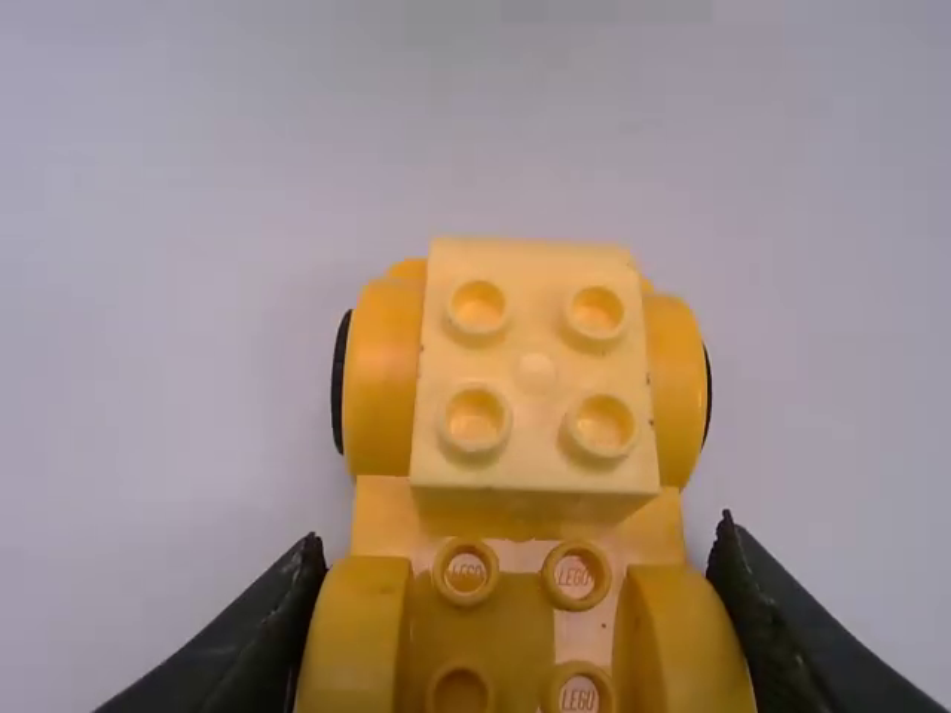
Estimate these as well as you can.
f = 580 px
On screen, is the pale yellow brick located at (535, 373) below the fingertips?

No

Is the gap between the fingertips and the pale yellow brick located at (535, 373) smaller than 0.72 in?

No

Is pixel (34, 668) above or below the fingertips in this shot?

Below

